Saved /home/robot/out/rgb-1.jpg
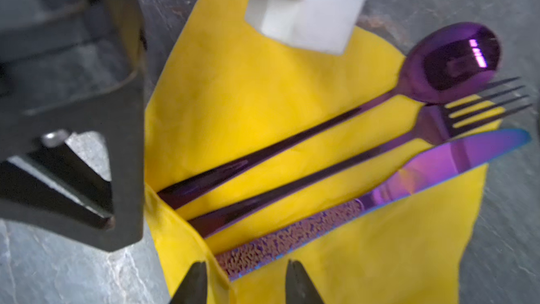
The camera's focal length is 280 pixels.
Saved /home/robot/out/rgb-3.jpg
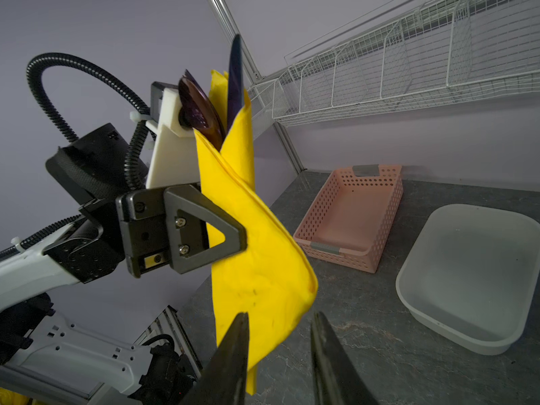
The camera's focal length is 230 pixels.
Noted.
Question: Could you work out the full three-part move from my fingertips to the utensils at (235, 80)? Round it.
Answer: Left 0.03 metres, then up 0.08 metres, then forward 0.10 metres.

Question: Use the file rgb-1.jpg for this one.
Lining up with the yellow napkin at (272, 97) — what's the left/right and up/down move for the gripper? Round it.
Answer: Right 0.02 metres, then up 0.03 metres.

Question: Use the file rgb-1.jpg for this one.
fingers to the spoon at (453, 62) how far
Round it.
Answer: Approximately 0.15 metres.

